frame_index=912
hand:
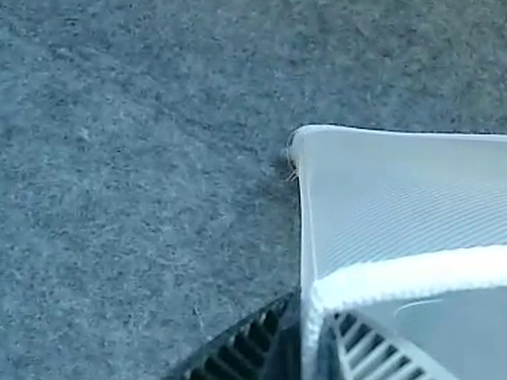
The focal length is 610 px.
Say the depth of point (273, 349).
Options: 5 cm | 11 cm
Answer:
11 cm
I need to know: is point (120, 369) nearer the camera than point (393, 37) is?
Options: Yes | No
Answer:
Yes
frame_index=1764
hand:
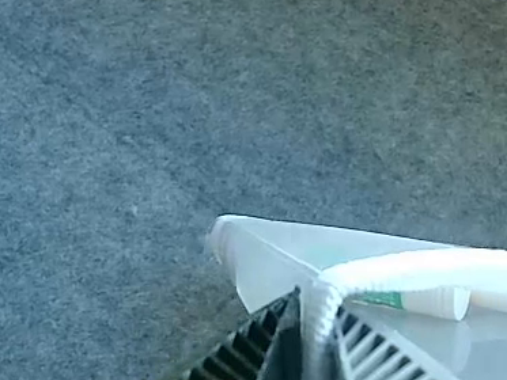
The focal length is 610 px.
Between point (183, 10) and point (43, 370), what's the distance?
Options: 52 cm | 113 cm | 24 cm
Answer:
24 cm
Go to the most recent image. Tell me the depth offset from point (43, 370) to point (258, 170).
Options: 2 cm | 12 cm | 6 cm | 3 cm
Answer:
6 cm
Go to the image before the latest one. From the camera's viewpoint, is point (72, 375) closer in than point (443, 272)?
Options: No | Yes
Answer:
No
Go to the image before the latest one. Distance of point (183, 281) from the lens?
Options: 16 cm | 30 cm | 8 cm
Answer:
30 cm
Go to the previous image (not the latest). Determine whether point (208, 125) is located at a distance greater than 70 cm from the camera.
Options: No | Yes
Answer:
No
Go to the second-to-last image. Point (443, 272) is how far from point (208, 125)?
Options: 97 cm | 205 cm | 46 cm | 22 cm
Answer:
22 cm
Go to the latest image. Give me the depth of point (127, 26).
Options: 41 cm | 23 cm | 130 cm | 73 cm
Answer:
41 cm
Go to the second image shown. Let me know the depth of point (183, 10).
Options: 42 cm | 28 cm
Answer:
42 cm
